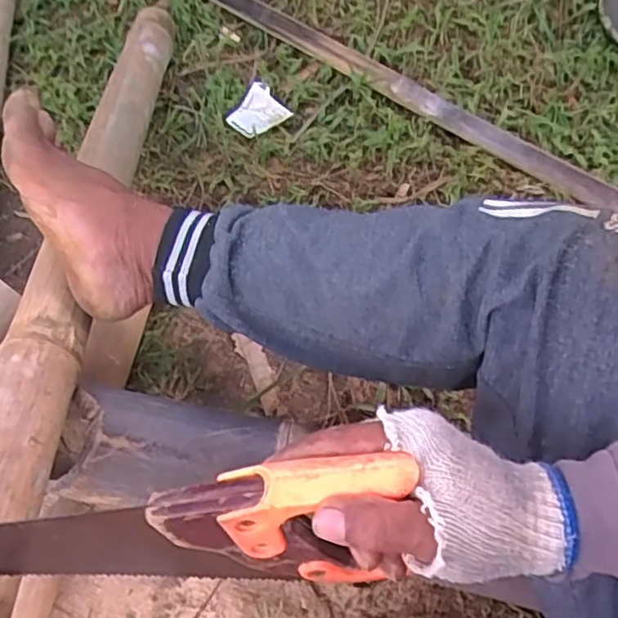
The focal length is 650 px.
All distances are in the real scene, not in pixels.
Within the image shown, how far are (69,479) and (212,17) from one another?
2.405 ft

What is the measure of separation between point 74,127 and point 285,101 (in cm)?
29.5

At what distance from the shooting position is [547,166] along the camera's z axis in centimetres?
79.7

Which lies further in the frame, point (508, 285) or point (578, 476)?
point (508, 285)

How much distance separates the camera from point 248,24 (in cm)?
96.7

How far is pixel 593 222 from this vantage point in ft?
1.439

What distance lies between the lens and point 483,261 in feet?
1.484

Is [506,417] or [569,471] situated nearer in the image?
[569,471]

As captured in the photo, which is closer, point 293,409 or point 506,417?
point 506,417

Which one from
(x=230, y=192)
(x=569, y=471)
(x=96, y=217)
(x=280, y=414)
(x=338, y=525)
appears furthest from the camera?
(x=230, y=192)

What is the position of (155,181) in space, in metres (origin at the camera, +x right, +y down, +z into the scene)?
(-0.198, -0.164, 0.841)

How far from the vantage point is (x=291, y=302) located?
20.48 inches

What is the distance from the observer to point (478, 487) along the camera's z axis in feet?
1.069

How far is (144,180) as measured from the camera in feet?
2.764

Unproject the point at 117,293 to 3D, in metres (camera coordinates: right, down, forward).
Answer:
(-0.162, -0.013, 0.550)

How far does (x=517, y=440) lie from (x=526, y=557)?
0.127 m

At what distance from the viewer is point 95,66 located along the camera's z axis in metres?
0.945

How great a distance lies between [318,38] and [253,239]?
526 millimetres

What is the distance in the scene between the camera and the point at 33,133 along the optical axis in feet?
1.831

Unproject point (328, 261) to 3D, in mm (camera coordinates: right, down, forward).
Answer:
(15, -36, 496)

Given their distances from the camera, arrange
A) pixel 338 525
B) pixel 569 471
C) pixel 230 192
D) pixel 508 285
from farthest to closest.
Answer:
pixel 230 192 → pixel 508 285 → pixel 569 471 → pixel 338 525

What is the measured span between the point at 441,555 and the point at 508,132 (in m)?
0.654

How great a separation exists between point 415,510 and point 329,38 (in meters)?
0.788
